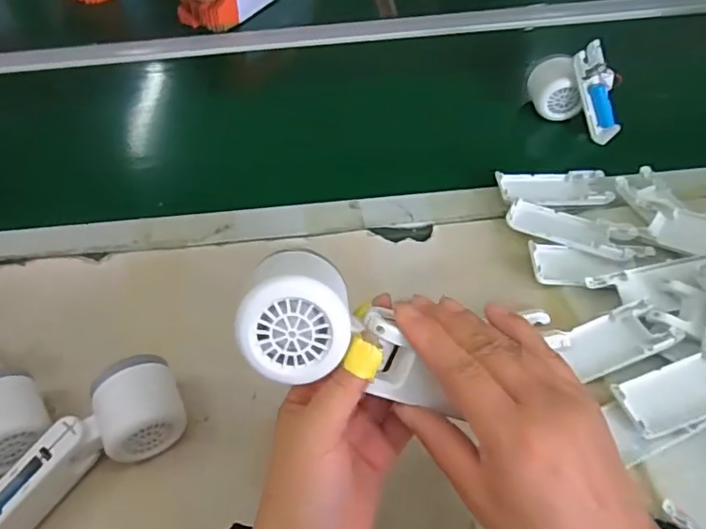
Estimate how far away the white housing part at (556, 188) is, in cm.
55.8
